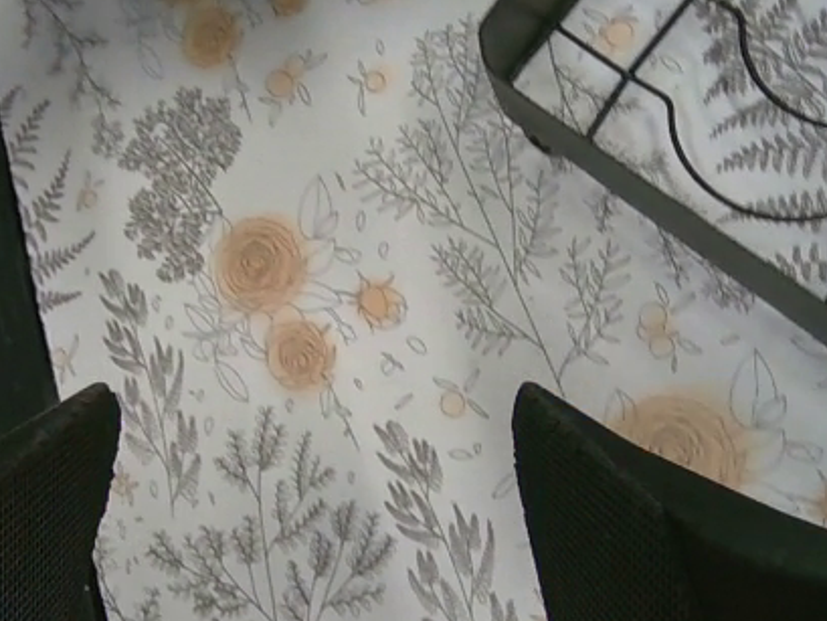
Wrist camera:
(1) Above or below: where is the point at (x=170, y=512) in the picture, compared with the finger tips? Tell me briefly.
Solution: The point at (x=170, y=512) appears below the finger tips in the picture.
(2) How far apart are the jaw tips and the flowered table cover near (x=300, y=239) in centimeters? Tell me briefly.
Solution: Looks like 18.1 cm.
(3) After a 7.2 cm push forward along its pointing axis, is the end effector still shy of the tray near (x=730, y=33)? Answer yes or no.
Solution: yes
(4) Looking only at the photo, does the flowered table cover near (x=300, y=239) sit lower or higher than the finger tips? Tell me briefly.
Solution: The flowered table cover near (x=300, y=239) is higher in the photo.
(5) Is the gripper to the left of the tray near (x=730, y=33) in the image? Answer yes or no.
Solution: yes
